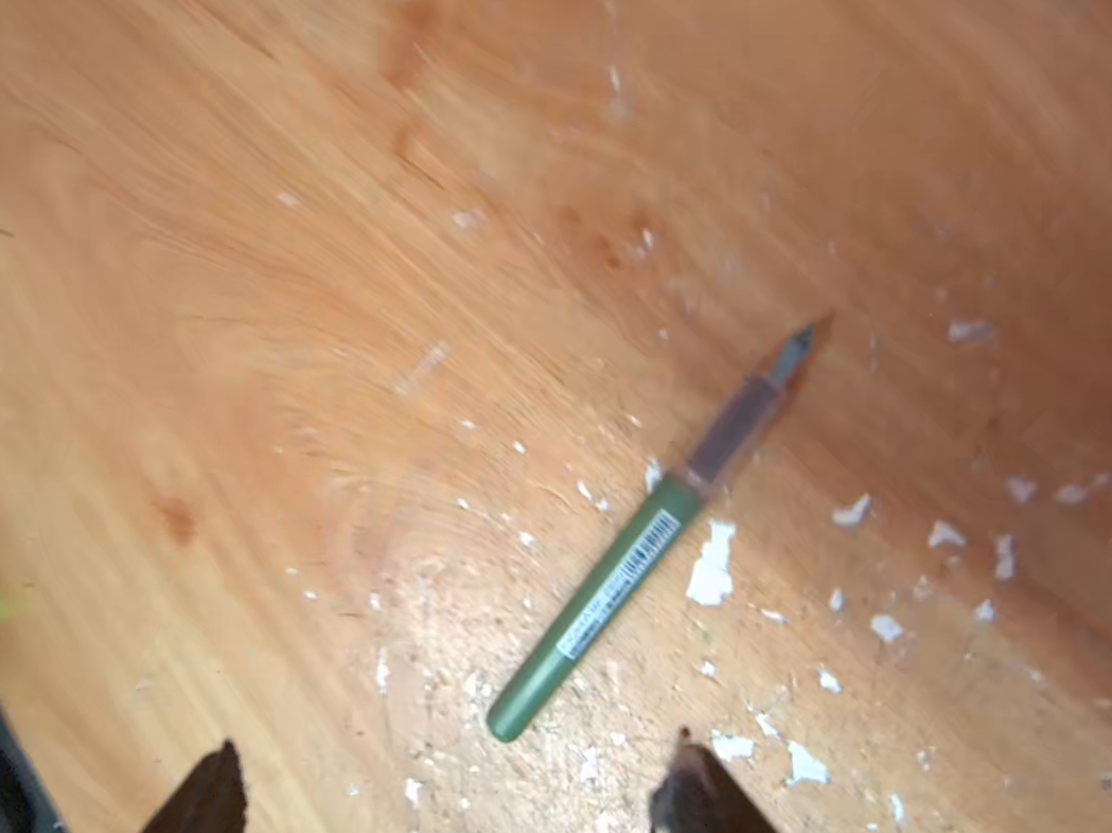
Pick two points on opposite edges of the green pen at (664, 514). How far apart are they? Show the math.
Actual size ≈ 12.7 cm
Edges: (490, 730), (820, 321)
Apparent size = √((820 − 490)² + (730 − 321)²) = 526 px
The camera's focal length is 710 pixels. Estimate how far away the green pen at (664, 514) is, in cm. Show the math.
Depth = focal length × actual size / apparent size = 710 × 12.7 / 526 = 17.1 cm
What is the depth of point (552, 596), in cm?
19.2
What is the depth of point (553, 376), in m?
0.20
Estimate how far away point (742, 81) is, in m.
0.18
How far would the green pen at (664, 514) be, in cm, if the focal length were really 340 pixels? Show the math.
Depth = focal length × actual size / apparent size = 340 × 12.7 / 526 = 8.2 cm
